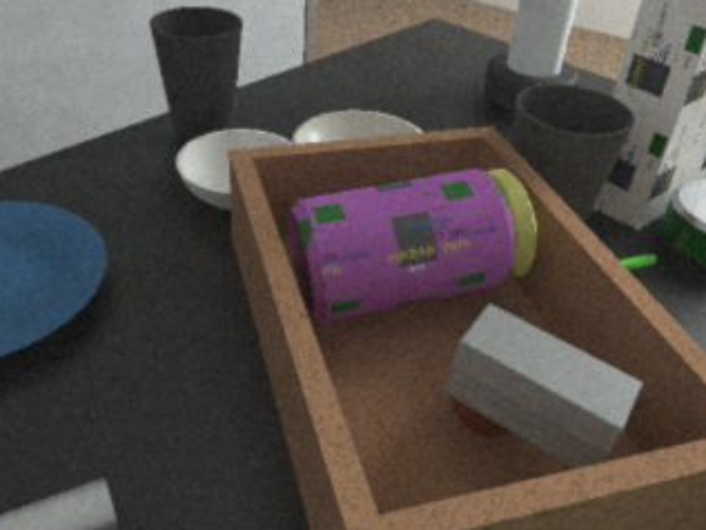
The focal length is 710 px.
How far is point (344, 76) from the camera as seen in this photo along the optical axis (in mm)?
769

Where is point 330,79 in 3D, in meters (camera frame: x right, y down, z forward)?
(-0.023, -0.202, 0.762)

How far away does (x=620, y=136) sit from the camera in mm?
485

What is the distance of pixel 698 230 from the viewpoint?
0.526m

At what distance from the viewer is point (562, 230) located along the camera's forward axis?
0.440 m

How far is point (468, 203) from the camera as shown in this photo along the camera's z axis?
42.6cm

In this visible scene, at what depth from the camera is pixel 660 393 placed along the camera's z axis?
0.375 meters

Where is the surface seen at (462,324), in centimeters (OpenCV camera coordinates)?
(7.2, 3.8, 46.9)

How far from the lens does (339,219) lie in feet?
1.352

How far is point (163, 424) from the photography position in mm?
395

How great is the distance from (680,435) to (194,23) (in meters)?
0.501
